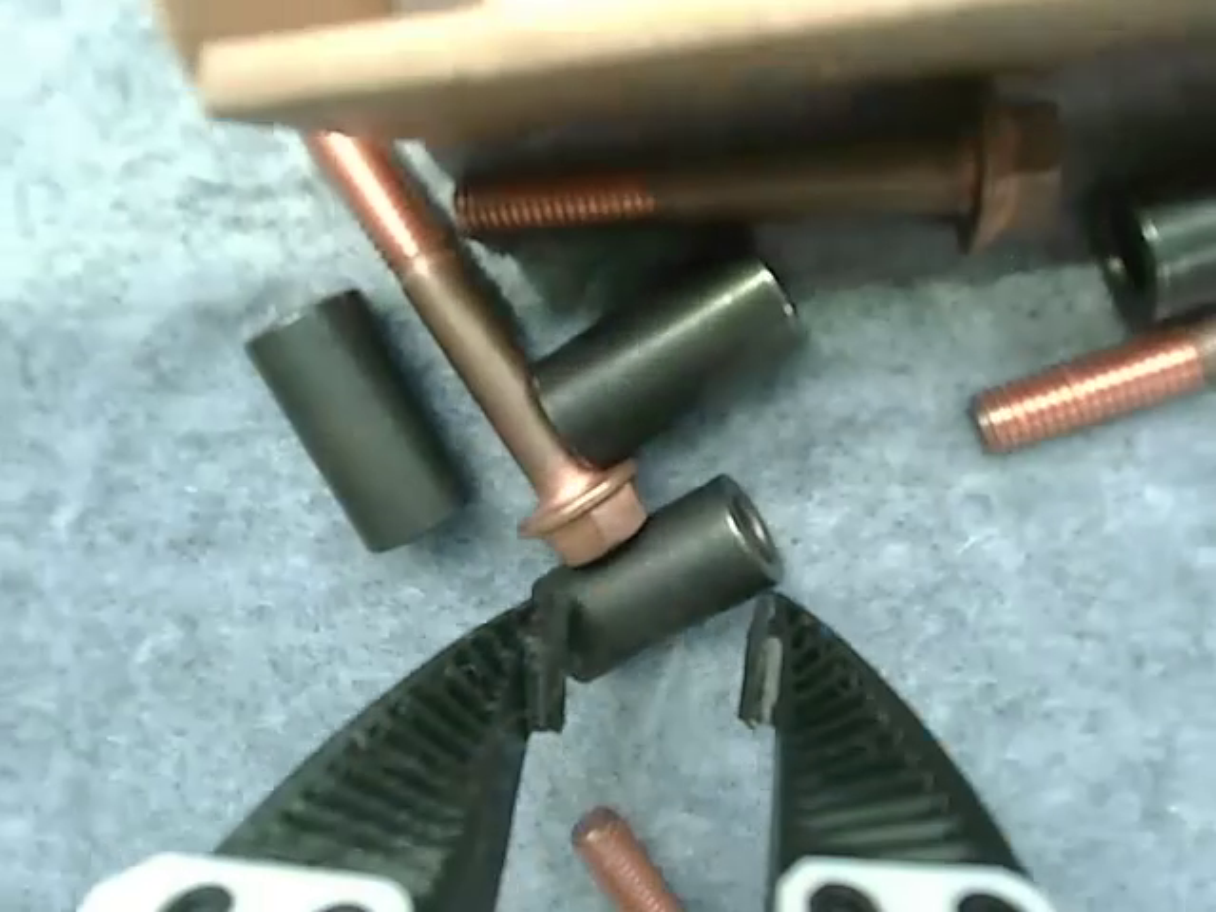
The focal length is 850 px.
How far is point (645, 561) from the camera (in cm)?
12.0
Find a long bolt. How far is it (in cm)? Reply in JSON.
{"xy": [456, 327], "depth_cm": 11.6}
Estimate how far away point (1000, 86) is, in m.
0.10
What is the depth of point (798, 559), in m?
0.13
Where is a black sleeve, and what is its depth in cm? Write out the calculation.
Pixel: (654, 557)
Edge pixels: (633, 537), (684, 631)
Apparent span = sqrt((684 - 633)**2 + (631 - 537)**2) = 107 px
True span ~ 1.5 cm
Depth = focal length * true span / apparent span = 850 * 1.5 / 107 = 11.9 cm
